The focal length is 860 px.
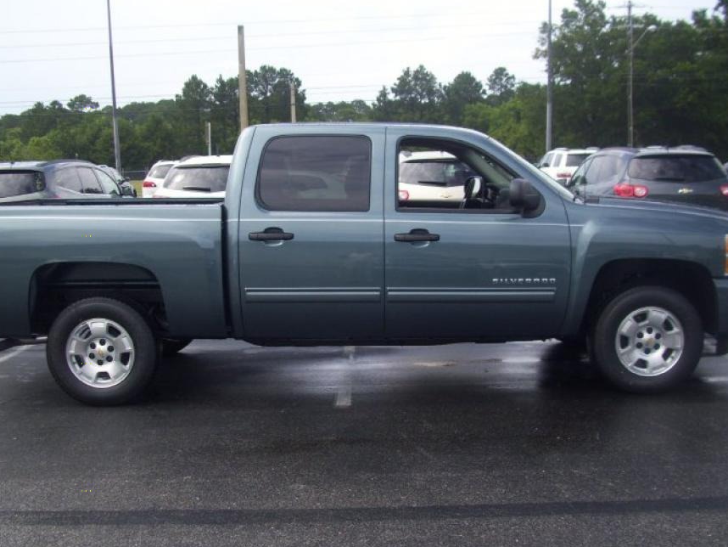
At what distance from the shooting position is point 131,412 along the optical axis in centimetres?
593

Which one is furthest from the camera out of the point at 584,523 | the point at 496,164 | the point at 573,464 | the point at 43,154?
the point at 43,154

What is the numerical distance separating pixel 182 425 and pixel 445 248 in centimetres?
211

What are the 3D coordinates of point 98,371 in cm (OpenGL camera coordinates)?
(-186, -69, -601)

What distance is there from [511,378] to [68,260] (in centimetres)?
344

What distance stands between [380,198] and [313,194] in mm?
468

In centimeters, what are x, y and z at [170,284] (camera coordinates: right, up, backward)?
(-132, -7, -582)

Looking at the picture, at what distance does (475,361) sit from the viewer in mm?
7386

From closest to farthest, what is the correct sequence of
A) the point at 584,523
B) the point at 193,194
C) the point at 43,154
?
the point at 584,523, the point at 193,194, the point at 43,154

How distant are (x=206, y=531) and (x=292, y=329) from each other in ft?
7.04

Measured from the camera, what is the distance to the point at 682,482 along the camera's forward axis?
451 cm

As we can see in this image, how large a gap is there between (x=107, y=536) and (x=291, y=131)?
123 inches

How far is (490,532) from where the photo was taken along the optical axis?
12.9ft

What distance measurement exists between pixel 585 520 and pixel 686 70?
58349 millimetres

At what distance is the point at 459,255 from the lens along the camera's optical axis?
230 inches

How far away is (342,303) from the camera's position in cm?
584

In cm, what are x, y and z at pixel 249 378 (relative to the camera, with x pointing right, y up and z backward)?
(-92, -84, -688)

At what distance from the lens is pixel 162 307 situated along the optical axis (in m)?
6.31

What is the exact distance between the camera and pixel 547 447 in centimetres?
513

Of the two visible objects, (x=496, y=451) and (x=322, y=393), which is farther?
(x=322, y=393)

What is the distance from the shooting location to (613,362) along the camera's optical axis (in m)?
6.07

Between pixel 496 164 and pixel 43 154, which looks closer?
pixel 496 164

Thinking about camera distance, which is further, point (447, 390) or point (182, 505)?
point (447, 390)
